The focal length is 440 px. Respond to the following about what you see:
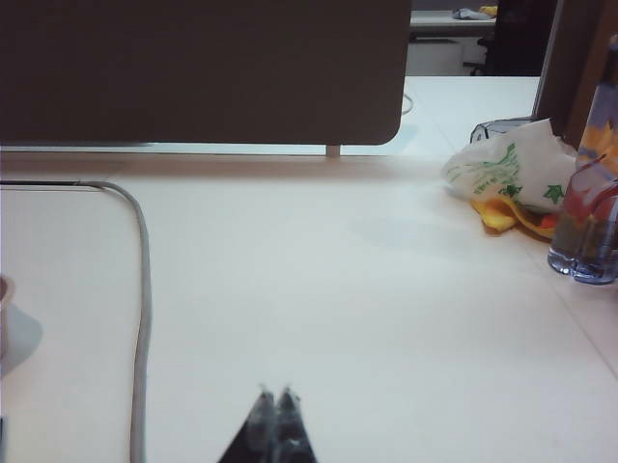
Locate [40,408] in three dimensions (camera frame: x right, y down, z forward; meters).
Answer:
(-0.175, 0.114, 0.280)

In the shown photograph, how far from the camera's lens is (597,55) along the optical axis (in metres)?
0.57

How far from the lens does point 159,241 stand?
0.46 m

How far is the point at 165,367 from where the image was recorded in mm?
308

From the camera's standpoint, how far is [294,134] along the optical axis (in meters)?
0.65

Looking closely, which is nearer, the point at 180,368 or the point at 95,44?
the point at 180,368

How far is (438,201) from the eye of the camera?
533 mm

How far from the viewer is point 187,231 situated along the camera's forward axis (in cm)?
48.0

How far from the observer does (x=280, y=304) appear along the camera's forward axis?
0.37 m

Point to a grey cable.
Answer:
(144, 289)

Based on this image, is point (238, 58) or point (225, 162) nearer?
point (238, 58)

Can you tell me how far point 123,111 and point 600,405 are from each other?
0.66 metres

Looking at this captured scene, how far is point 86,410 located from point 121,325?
0.08 meters

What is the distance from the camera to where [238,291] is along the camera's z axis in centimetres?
38.2

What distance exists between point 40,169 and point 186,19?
0.31m

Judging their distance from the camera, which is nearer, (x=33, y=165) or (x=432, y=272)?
(x=432, y=272)

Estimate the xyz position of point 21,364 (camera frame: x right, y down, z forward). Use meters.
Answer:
(-0.209, 0.096, 0.314)

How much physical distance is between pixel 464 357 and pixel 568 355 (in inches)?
2.89
